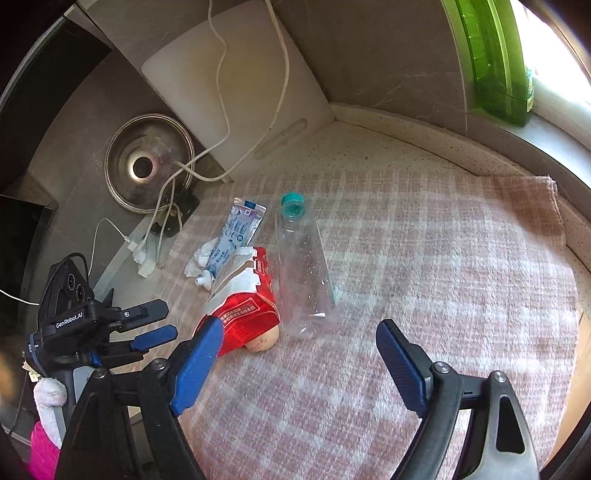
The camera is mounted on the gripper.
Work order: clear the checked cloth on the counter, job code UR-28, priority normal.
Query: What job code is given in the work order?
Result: UR-28
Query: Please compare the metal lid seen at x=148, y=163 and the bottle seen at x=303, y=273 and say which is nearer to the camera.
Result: the bottle
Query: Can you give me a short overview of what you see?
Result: I see a countertop partly covered by a checked cloth, with a clear bottle, a red and white packet, a blue and white tube and some crumpled white material on it. Behind them are a round metal lid, a pale board and white cables, with a green translucent container by the window. Black gripper jaws with blue pads reach in from the bottom, and another black and blue device is at the left.
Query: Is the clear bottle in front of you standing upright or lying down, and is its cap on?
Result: Lying down, cap on
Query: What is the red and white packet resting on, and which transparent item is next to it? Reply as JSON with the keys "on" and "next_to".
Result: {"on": "checked cloth", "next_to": "clear plastic bottle"}
